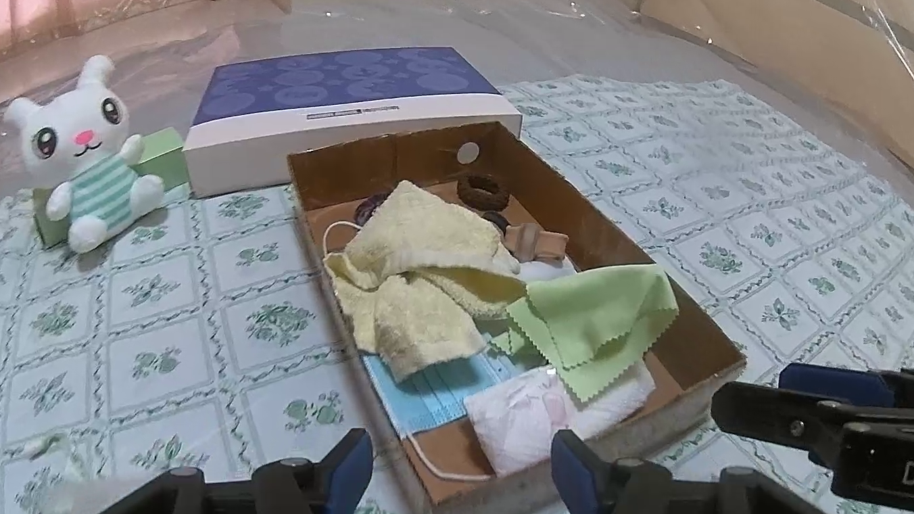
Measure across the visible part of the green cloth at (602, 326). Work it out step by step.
Physical span ≈ 7.5 cm
Edges: (548, 281), (640, 359)
Span in pixels = √((640 - 548)² + (359 - 281)²) = 121 px
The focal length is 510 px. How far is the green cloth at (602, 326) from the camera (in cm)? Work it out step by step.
Distance = focal length · physical span / span in pixels = 510 · 7.5 / 121 = 31.6 cm
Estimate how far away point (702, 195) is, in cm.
53.7
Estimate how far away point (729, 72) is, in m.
1.073
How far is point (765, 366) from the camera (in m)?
0.363
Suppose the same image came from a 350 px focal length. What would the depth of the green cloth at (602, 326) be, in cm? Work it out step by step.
Distance = focal length · physical span / span in pixels = 350 · 7.5 / 121 = 21.7 cm
